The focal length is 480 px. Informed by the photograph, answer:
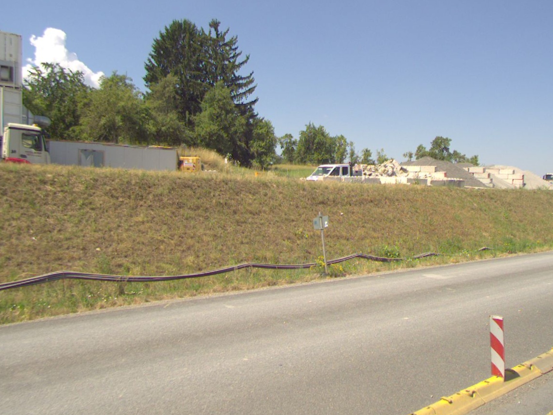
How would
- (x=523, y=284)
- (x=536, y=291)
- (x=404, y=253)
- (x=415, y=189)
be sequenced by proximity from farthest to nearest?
(x=415, y=189) > (x=404, y=253) > (x=523, y=284) > (x=536, y=291)

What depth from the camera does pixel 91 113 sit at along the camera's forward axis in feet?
153

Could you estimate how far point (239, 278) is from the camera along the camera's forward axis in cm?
941

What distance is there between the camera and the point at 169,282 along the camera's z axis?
9.80 m

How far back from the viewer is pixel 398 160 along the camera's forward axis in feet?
178

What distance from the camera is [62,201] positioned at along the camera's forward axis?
1177cm

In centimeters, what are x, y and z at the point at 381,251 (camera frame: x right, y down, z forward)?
(345, 137, 1555)

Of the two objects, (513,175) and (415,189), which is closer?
(415,189)

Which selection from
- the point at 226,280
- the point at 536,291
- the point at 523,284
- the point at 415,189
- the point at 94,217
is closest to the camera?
the point at 536,291

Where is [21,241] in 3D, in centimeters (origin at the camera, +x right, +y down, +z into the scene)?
(-536, 68, 1025)

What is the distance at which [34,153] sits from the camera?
24454 millimetres

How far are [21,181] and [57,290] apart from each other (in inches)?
196

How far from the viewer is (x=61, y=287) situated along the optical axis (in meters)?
9.34

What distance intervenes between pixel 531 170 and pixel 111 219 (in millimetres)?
65038

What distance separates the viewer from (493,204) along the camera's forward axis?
2583 cm

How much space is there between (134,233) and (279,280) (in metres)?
4.26

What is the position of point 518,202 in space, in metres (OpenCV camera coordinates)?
(14.27, -0.28, 27.74)

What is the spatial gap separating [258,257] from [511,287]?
20.9 feet

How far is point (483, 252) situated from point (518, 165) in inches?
2302

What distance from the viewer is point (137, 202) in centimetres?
1295

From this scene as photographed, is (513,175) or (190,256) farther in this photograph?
(513,175)

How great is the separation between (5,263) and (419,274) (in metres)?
8.49

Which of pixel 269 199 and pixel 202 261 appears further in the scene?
pixel 269 199
